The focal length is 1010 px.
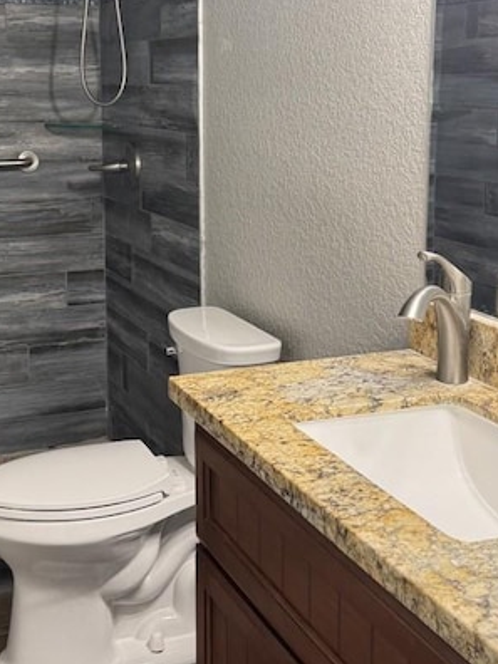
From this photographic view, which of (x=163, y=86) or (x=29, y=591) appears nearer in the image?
(x=29, y=591)

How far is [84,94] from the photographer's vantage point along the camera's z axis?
348 centimetres

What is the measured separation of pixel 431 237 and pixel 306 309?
51 centimetres

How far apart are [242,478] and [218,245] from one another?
4.18ft

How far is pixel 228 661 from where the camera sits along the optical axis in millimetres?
1636

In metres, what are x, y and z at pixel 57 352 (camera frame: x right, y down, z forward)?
(-0.69, 0.07, 3.65)

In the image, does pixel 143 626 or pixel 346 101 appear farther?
pixel 143 626

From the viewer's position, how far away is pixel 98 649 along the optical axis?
8.13 feet

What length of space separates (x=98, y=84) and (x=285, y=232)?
141 centimetres

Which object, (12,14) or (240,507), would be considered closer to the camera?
(240,507)

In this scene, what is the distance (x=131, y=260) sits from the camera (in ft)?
11.1

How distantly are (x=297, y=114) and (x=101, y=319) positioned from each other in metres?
1.64

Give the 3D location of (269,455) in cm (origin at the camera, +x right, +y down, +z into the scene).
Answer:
(3, 16, 139)

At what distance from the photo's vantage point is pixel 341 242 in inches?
85.0

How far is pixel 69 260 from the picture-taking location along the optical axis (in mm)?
3588

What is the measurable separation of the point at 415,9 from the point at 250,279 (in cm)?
91

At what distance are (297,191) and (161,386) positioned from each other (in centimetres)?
109

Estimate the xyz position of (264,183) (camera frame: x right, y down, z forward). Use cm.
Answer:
(4, -36, 244)

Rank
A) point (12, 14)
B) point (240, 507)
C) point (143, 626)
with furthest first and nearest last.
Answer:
point (12, 14), point (143, 626), point (240, 507)

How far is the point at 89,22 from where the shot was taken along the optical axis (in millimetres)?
3397

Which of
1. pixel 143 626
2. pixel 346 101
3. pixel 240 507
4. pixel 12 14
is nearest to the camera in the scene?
pixel 240 507

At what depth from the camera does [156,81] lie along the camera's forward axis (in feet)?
9.76

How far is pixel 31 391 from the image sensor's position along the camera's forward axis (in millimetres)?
3639
